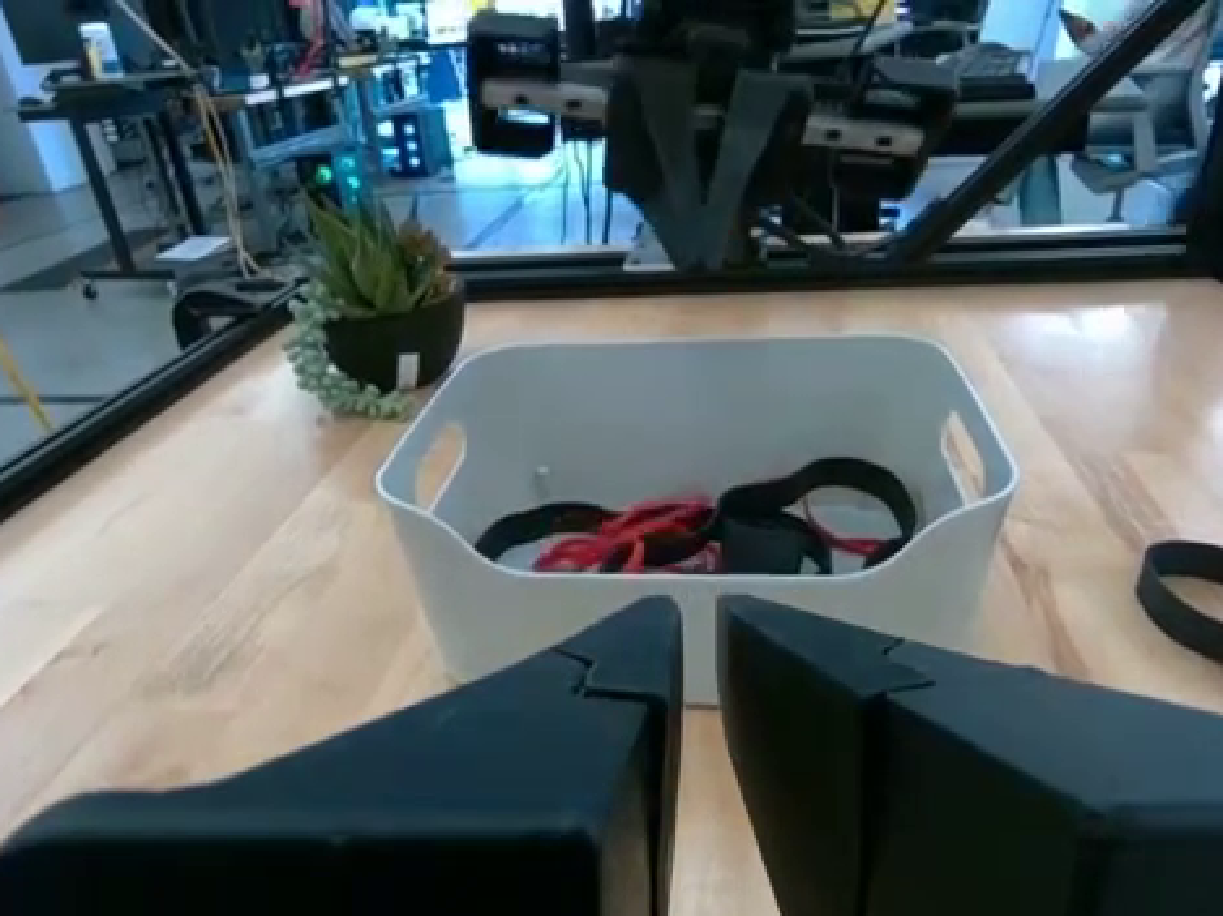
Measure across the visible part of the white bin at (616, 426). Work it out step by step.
Actual size: about 18.0 cm
Opposite edges: (396, 530), (1006, 512)
Size in the image = sqrt((1006 - 396)^2 + (530 - 512)^2) = 610 px
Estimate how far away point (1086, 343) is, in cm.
52.3
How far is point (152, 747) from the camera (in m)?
0.288
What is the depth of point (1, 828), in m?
0.262
